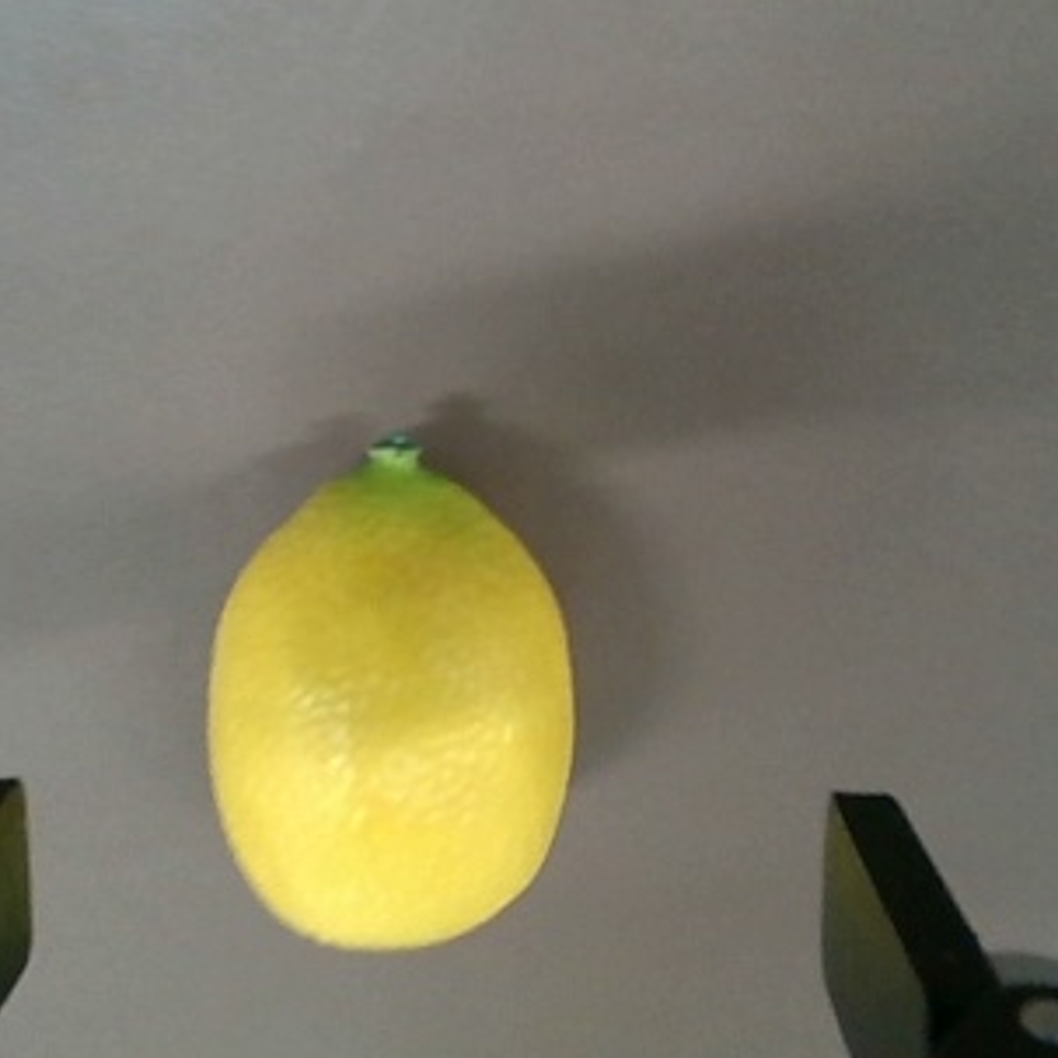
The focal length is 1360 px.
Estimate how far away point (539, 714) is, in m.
0.21
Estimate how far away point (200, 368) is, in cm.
23.5
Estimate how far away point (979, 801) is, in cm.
26.0
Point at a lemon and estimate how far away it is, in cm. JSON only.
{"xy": [392, 703], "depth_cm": 20.2}
